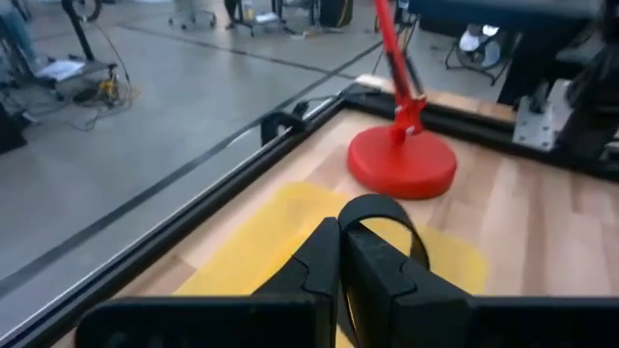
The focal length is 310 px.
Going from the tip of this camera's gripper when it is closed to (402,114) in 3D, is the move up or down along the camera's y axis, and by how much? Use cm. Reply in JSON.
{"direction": "up", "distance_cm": 10.2}

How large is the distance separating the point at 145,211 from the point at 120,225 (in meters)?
0.134

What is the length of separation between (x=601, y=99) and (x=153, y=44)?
4452mm

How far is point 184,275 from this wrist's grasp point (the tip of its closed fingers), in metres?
0.244

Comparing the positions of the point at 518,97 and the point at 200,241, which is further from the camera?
the point at 518,97

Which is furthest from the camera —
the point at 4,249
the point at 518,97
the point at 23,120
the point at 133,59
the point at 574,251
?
the point at 133,59

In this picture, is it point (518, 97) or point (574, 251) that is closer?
point (574, 251)

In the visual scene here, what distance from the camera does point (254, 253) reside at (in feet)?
1.009

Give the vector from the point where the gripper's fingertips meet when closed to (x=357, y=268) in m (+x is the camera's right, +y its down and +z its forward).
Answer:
(0.002, 0.005, -0.028)

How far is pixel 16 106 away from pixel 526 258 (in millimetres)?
3399

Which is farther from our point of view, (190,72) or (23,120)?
(190,72)

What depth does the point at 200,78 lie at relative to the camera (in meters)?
3.052

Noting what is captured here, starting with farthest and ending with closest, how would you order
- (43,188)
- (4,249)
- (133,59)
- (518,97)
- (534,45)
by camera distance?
(133,59)
(43,188)
(4,249)
(518,97)
(534,45)

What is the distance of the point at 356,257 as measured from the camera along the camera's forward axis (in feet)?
0.268

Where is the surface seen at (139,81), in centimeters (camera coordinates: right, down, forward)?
(-165.3, -91.6, 298.0)

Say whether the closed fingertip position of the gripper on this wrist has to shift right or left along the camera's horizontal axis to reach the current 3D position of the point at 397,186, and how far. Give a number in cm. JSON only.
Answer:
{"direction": "right", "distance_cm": 9.4}

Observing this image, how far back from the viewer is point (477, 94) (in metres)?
2.658

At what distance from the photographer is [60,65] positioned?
9.162 feet

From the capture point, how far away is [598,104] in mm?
391

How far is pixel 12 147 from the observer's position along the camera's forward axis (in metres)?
2.060

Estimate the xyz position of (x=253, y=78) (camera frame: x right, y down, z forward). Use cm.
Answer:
(-57.0, -96.3, 306.1)

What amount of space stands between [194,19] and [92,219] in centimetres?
396.5

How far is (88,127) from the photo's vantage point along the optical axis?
2307 mm

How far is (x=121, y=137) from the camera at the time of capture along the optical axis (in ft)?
7.247

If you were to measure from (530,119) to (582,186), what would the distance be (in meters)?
0.142

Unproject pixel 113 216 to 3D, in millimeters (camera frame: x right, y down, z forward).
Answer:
(-1032, 202, 1614)

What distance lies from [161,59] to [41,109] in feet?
4.386
